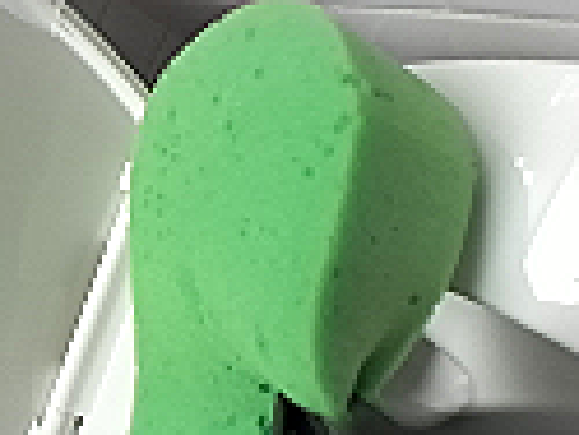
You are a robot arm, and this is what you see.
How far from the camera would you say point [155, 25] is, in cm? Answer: 49.0
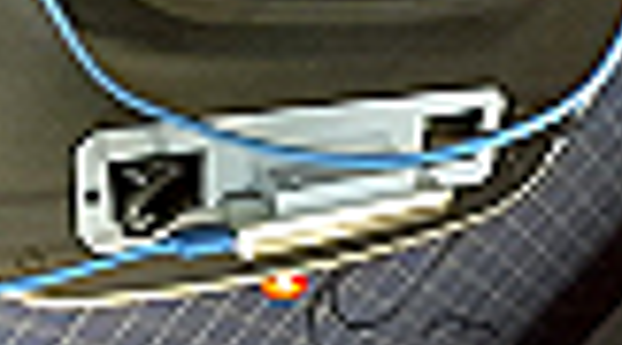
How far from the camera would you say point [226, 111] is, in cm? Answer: 28.9
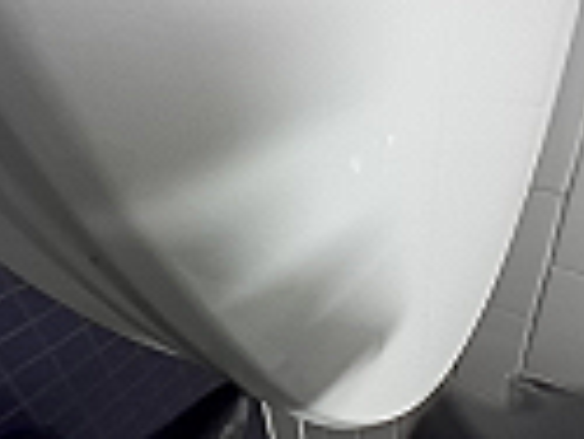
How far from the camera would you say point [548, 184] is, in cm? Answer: 38.5
